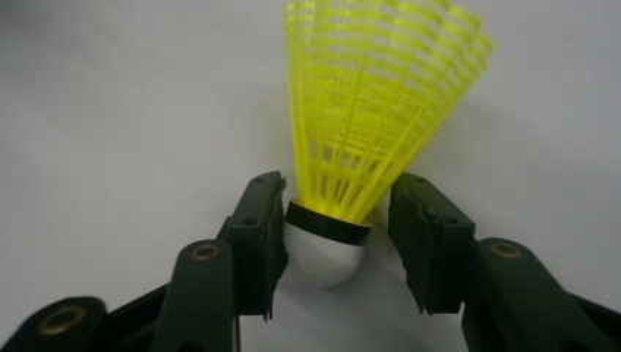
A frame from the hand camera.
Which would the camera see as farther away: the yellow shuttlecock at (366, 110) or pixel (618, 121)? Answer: pixel (618, 121)
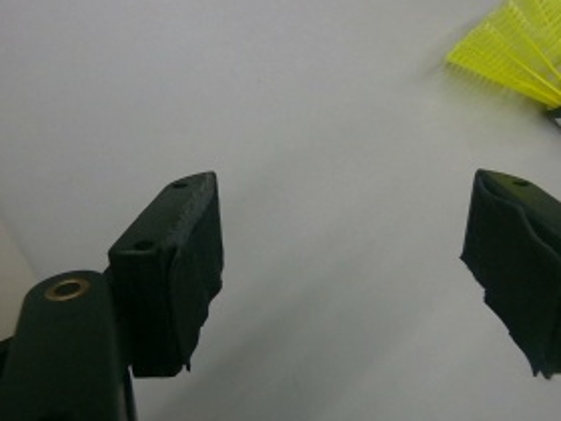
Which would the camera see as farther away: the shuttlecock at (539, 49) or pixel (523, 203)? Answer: shuttlecock at (539, 49)
